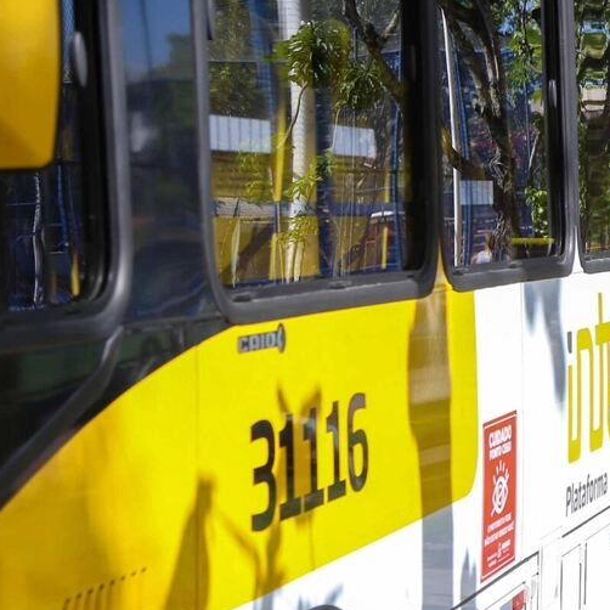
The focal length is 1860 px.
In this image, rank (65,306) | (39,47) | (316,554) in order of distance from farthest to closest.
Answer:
(316,554) → (65,306) → (39,47)

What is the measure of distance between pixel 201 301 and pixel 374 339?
89 cm

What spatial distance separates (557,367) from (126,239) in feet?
9.22

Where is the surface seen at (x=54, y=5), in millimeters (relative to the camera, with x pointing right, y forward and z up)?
(-328, 2441, 392)

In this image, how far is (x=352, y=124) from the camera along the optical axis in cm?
419

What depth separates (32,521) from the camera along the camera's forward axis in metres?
2.74

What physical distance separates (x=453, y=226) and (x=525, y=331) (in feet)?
2.27

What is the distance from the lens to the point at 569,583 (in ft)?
19.1

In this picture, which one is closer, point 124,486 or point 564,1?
point 124,486

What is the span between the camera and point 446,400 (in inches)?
182

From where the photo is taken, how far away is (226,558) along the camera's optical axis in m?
3.38

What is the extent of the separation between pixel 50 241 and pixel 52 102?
0.56 meters

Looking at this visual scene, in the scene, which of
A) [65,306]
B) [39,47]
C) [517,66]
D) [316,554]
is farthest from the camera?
[517,66]

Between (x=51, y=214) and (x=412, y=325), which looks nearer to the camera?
(x=51, y=214)

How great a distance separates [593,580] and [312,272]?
258 cm

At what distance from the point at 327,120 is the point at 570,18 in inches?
84.4

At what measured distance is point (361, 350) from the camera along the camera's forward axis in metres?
4.07

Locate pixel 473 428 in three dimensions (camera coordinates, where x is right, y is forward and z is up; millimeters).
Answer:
(439, 4838, -322)

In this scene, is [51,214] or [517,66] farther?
[517,66]

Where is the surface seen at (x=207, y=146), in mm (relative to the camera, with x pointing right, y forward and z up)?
(-179, 3414, 291)

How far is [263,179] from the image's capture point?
372 cm

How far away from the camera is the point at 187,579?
322cm

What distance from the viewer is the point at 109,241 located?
308cm
